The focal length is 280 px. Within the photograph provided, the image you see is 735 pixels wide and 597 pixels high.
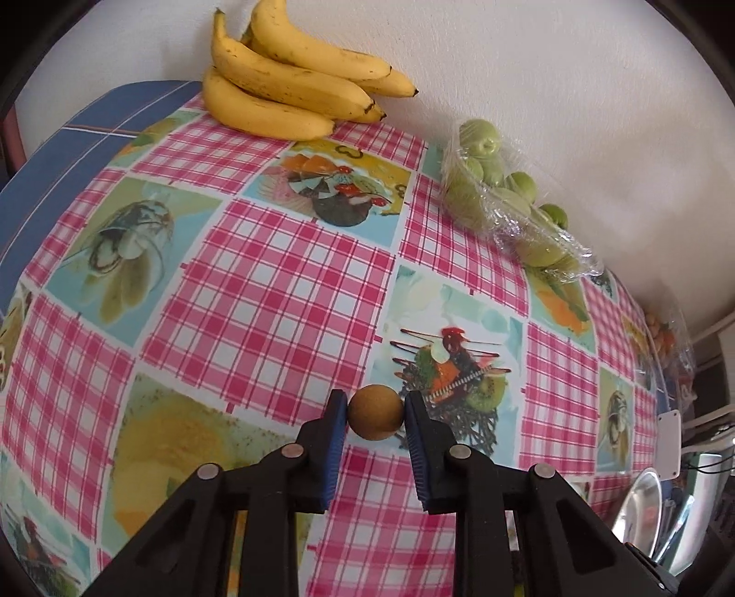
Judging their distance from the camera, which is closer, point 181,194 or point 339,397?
point 339,397

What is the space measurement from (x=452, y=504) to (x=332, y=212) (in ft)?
0.616

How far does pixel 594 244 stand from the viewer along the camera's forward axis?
0.327 meters

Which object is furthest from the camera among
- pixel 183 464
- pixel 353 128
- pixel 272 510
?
pixel 353 128

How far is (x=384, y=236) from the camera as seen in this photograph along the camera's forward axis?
0.196m

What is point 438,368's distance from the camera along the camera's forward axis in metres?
0.171

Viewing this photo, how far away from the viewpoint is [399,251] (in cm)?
19.4

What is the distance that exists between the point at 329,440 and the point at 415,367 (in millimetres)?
89

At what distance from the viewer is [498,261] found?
229mm

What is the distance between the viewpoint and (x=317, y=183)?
7.80 inches

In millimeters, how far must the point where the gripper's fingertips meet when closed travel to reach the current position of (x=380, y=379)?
27

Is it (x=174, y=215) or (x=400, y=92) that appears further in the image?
(x=400, y=92)

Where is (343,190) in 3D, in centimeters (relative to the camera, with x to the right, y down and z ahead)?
(-2.3, -10.4, 20.3)

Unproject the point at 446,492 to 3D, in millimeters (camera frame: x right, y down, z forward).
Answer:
(21, 48, 68)

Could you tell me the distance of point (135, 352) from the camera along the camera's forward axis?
115 mm

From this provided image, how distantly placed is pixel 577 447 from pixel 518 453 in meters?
0.086

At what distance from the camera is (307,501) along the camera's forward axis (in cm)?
6.7

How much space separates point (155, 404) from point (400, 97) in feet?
1.120

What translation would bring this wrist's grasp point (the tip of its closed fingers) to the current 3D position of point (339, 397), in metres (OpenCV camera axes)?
(-0.013, -0.004, -0.017)

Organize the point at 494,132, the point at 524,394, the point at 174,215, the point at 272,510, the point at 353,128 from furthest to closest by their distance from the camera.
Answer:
the point at 353,128 → the point at 494,132 → the point at 524,394 → the point at 174,215 → the point at 272,510

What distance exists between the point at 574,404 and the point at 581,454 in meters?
0.050

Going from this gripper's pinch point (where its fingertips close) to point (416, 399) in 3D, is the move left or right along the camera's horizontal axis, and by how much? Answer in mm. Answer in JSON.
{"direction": "right", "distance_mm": 19}

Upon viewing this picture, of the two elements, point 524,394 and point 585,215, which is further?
point 585,215

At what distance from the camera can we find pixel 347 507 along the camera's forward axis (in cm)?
12.4

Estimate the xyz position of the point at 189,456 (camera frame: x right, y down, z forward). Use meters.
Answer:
(-0.091, 0.066, 0.108)

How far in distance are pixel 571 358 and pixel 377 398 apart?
21.4cm

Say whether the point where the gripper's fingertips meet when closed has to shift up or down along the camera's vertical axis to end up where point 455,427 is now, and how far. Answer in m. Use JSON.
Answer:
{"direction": "down", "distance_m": 0.029}
